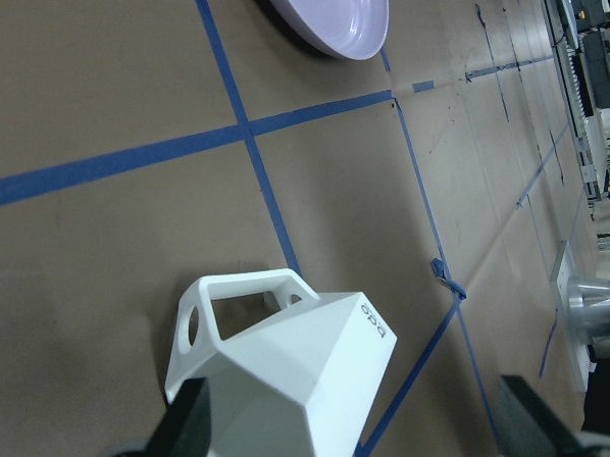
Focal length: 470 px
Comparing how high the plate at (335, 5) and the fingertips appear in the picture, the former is higher.
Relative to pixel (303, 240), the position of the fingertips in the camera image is lower.
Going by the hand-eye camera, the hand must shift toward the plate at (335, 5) up.
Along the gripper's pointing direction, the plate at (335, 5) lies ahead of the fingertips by 0.266 m.
